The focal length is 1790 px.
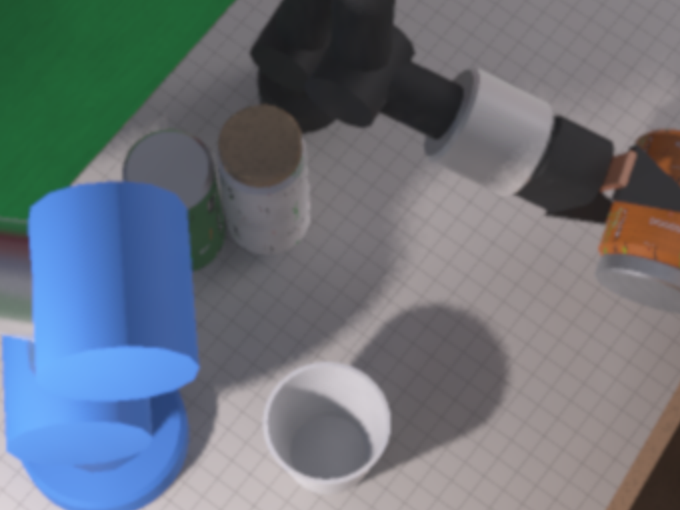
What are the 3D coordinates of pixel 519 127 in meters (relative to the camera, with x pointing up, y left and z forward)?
(0.086, -0.121, 1.220)

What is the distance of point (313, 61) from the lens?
4.342 feet

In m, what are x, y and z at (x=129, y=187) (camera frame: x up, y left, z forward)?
(0.040, 0.123, 1.044)

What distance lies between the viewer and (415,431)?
1325mm

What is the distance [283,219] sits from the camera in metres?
1.319

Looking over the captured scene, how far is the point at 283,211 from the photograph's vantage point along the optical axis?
1.306m

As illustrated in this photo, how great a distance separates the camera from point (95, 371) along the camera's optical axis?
1.034m

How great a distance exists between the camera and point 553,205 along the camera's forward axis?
50.13 inches

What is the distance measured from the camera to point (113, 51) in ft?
7.809

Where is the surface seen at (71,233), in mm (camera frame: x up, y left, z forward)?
(13, 155, 1033)

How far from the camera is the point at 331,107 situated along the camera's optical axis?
122.4 cm

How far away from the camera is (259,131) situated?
4.166ft
